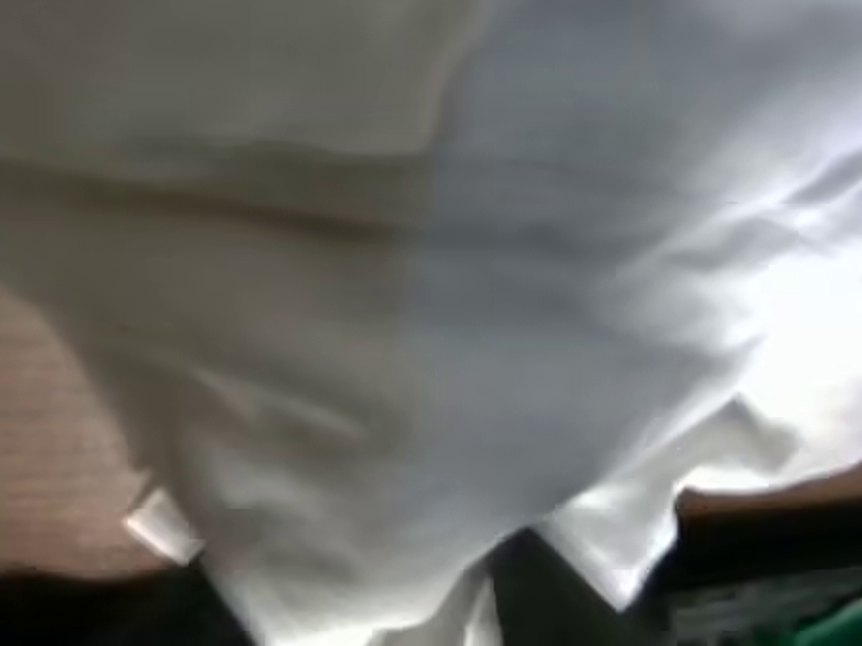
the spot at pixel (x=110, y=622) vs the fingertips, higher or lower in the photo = lower
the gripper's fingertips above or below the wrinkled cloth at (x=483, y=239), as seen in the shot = below
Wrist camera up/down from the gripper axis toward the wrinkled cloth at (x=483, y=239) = up
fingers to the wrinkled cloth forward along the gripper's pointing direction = 0.009 m
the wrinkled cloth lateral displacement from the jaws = right by 0.016 m
